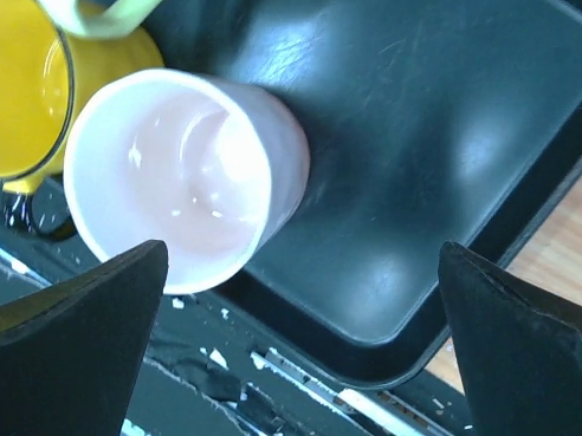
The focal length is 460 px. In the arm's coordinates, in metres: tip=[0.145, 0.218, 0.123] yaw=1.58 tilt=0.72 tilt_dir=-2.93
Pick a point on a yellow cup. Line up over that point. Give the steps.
Yellow cup: pixel (23, 78)
Spot straight below the gripper: (343, 197)
Gap right in the picture ≈ -0.171 m
Gap up in the picture ≈ 0.065 m
Picture right, in the arm's axes = (cos(yaw), sin(yaw)) = (cos(1.58), sin(1.58)) = (-0.009, 1.000)
Picture up, in the arm's axes = (-sin(yaw), cos(yaw)) = (-1.000, -0.009)
Move = gap right * picture right + gap up * picture up = -0.171 * (-0.009, 1.000) + 0.065 * (-1.000, -0.009) = (-0.063, -0.172) m
Target = tip + move = (0.145, 0.218) + (-0.063, -0.172) = (0.082, 0.046) m
Distance to move = sqrt((-0.063)^2 + (-0.172)^2) = 0.183 m
Lined up already (within 0.02 m)? 0.183 >= 0.02, so no
